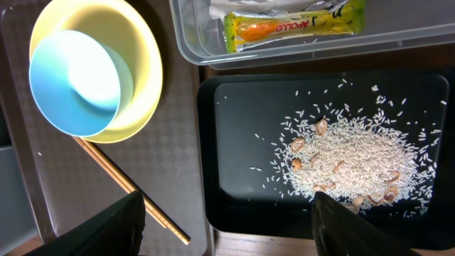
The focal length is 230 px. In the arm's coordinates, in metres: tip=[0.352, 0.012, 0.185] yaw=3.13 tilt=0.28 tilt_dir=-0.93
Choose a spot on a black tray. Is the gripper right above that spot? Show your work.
Black tray: at (245, 102)
Spot straight below the gripper: (253, 123)
Offset right in the picture ~ -0.010 m
Offset up in the picture ~ 0.026 m
Picture right, in the arm's axes = (cos(yaw), sin(yaw)) = (cos(3.13), sin(3.13)) = (-1.000, 0.012)
Picture up, in the arm's axes = (-sin(yaw), cos(yaw)) = (-0.012, -1.000)
Move = offset right * picture right + offset up * picture up = -0.010 * (-1.000, 0.012) + 0.026 * (-0.012, -1.000) = (0.010, -0.026) m
Target = tip + move = (0.352, 0.012) + (0.010, -0.026) = (0.362, -0.014) m
Length of the move = sqrt(0.010**2 + (-0.026)**2) = 0.028 m
Lined up (within 0.02 m)? 0.028 >= 0.02, so no
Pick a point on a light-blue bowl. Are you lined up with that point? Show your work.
Light-blue bowl: at (79, 75)
Spot straight below the gripper: (253, 123)
Offset right in the picture ~ -0.230 m
Offset up in the picture ~ 0.058 m
Picture right, in the arm's axes = (cos(yaw), sin(yaw)) = (cos(3.13), sin(3.13)) = (-1.000, 0.012)
Picture up, in the arm's axes = (-sin(yaw), cos(yaw)) = (-0.012, -1.000)
Move = offset right * picture right + offset up * picture up = -0.230 * (-1.000, 0.012) + 0.058 * (-0.012, -1.000) = (0.229, -0.061) m
Target = tip + move = (0.352, 0.012) + (0.229, -0.061) = (0.581, -0.049) m
Length of the move = sqrt(0.229**2 + (-0.061)**2) = 0.237 m
Lined up (within 0.02 m)? 0.237 >= 0.02, so no
